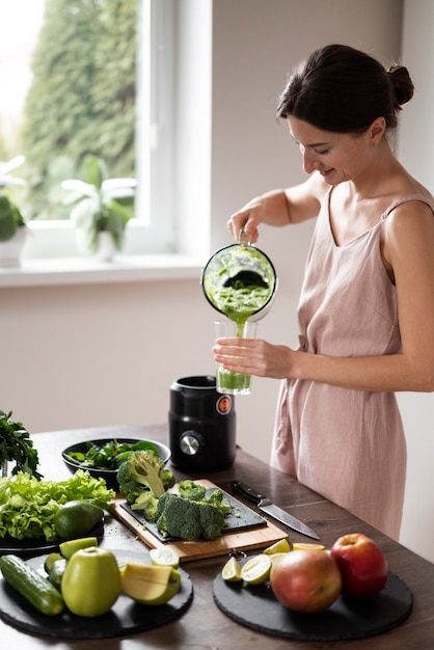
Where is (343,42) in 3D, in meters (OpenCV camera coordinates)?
(0.46, -1.03, 3.35)

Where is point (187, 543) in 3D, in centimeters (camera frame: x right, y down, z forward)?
(-5, 38, 159)

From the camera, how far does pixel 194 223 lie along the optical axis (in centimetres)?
343

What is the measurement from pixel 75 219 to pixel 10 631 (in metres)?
2.17

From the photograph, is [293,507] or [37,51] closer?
[293,507]

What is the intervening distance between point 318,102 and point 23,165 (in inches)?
68.8

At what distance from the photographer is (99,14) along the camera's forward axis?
10.9 ft

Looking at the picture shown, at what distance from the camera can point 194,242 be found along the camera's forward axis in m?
3.43

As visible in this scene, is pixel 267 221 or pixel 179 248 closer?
pixel 267 221

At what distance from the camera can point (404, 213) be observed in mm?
1904

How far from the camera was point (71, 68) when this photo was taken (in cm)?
333

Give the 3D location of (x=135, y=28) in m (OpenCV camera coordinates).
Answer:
(-0.30, -1.09, 3.40)

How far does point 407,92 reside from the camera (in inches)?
79.3

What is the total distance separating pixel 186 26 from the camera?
3.34 m

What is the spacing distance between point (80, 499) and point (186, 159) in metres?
2.00

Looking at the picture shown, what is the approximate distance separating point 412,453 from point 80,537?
1.92 meters

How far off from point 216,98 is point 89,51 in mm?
523

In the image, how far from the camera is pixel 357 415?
206cm

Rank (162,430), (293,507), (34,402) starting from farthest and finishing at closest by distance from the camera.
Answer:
(34,402) > (162,430) > (293,507)

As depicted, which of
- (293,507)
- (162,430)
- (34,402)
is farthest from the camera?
(34,402)

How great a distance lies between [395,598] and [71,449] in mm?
846

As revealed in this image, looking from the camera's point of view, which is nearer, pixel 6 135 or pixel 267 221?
pixel 267 221

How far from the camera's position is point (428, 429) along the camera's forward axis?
317cm
